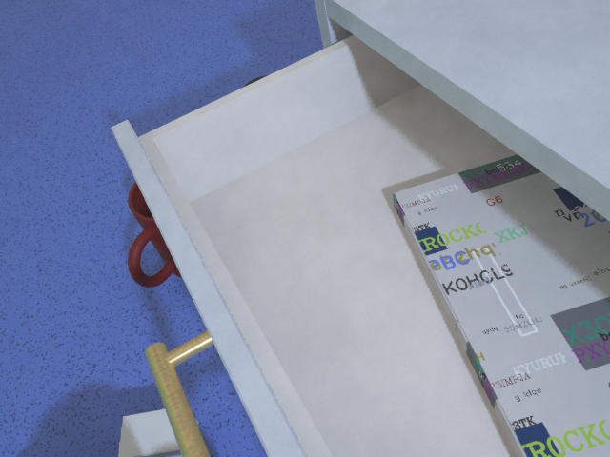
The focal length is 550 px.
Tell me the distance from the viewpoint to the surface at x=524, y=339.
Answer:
The depth is 11 in.
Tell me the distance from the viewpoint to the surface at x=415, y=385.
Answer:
The depth is 11 in.
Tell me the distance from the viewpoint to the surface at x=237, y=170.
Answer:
The depth is 16 in.
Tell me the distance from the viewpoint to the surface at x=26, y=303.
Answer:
The depth is 21 in.
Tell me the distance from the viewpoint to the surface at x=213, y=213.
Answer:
The depth is 15 in.
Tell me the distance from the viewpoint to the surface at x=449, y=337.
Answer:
The depth is 11 in.
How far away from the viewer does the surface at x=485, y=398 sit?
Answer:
Its depth is about 10 in.
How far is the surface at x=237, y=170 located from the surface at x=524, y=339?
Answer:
About 9 in.
